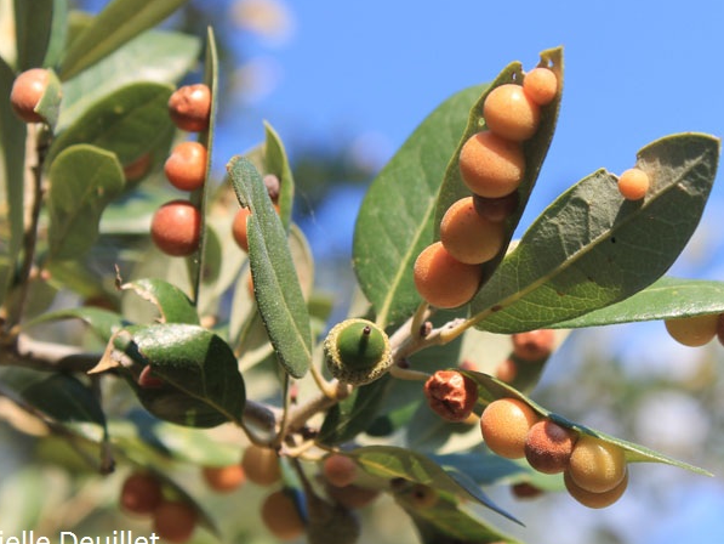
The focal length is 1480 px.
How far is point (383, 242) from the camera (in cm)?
23.5
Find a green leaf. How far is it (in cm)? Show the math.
Pixel: (209, 143)
Edge pixels: (194, 301), (214, 29)
Apparent span = √((214 − 194)² + (301 − 29)²) = 273 px
Real span ≈ 4.2 cm
Depth = focal length × real span / apparent span = 1480 × 4.2 / 273 = 22.8 cm
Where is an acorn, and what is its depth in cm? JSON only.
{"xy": [358, 351], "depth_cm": 20.5}
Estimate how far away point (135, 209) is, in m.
0.297
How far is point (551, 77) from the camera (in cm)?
18.6
